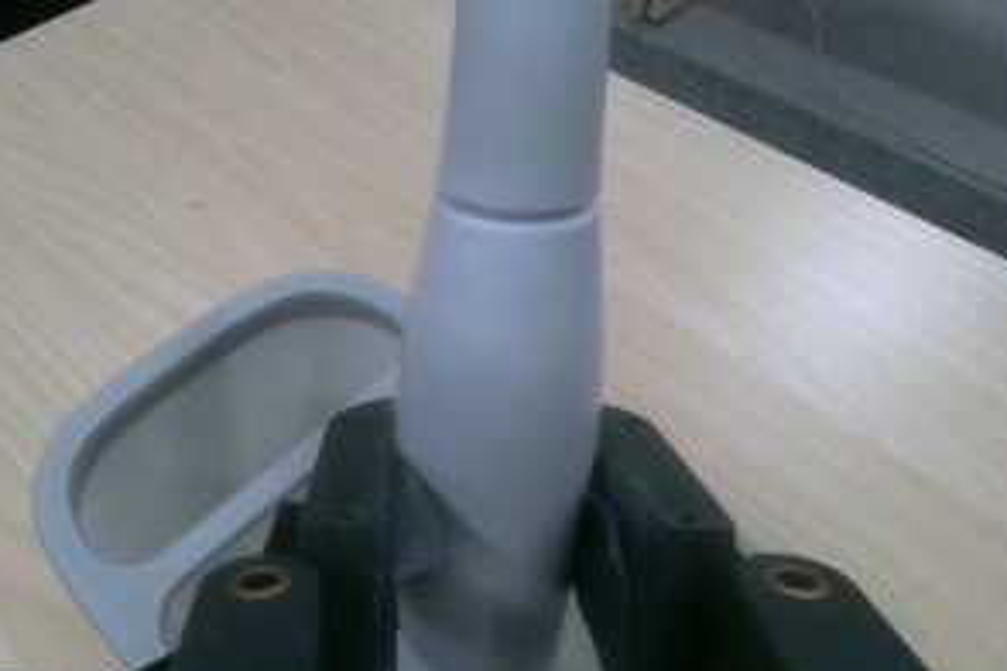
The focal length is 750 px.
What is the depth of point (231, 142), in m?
0.339
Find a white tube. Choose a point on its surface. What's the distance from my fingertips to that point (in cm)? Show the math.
Where the fingertips would meet: pixel (472, 454), depth: about 11.2 cm
White tube: pixel (501, 323), depth: about 7.8 cm
Ahead = object depth - fingertip depth = 7.8 - 11.2 = -3.4 cm
Right of the fingertips: about 0.0 cm
Down from the fingertips: about -1.6 cm
Total distance = sqrt(ahead^2 + right^2 + down^2) = sqrt((-3.4)^2 + 0.0^2 + (-1.6)^2) = 3.8 cm
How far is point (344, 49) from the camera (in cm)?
37.8
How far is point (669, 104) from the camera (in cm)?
35.6
